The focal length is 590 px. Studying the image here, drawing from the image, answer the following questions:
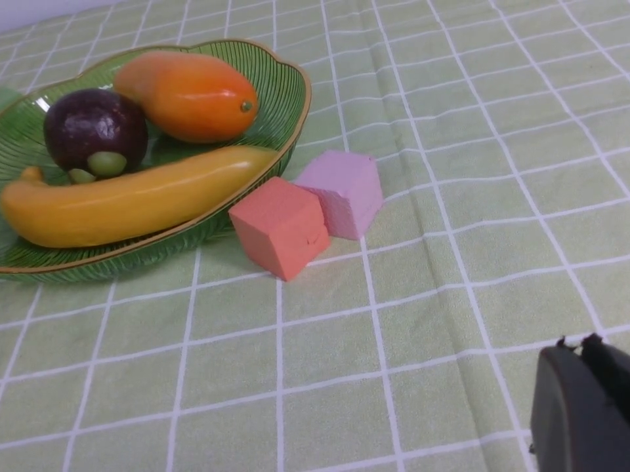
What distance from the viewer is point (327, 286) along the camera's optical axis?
0.305 meters

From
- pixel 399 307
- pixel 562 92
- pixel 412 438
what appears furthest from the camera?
pixel 562 92

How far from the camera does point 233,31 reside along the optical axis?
0.582m

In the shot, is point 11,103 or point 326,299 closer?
point 326,299

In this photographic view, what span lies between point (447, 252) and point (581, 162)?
100 millimetres

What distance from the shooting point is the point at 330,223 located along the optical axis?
326 millimetres

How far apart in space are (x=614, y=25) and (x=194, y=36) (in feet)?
1.237

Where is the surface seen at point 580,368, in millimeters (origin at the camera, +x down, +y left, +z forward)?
(22, -44, 96)

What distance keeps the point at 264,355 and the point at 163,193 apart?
118mm

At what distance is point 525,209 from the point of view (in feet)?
1.029

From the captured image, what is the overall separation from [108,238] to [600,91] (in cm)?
31.7

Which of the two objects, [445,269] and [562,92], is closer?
[445,269]

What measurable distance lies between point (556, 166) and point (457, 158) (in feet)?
0.188

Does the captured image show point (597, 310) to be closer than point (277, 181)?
Yes

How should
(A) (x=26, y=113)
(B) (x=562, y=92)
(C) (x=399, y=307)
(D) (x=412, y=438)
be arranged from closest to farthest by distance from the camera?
(D) (x=412, y=438)
(C) (x=399, y=307)
(B) (x=562, y=92)
(A) (x=26, y=113)

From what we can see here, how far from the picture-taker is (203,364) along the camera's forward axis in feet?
0.942

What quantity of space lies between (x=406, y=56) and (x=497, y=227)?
21.1cm

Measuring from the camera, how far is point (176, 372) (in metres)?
0.287

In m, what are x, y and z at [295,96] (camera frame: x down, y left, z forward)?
(-0.094, 0.013, 0.403)

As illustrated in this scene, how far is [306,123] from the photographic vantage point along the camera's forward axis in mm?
427

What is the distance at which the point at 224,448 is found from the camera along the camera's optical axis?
0.251m

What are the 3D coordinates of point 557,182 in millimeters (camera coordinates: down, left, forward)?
(-29, -133, 323)

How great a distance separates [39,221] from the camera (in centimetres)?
35.0
